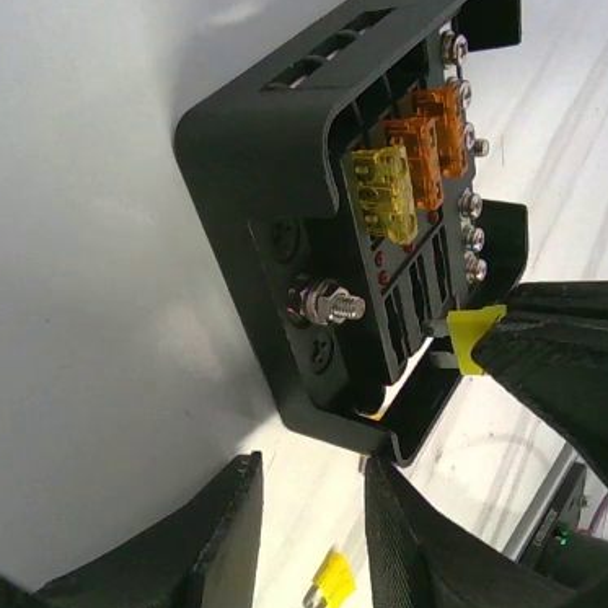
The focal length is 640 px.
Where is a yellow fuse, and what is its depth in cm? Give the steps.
Pixel: (383, 173)
Edge pixels: (378, 148), (391, 239)
Apparent size = sqrt((391 - 378)^2 + (239 - 148)^2) = 92 px
Physical size: about 1.7 cm
Depth = focal length * physical size / apparent size = 640 * 1.7 / 92 = 11.8 cm
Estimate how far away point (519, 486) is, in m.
0.390
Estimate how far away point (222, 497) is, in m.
0.112
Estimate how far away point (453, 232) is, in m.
0.159
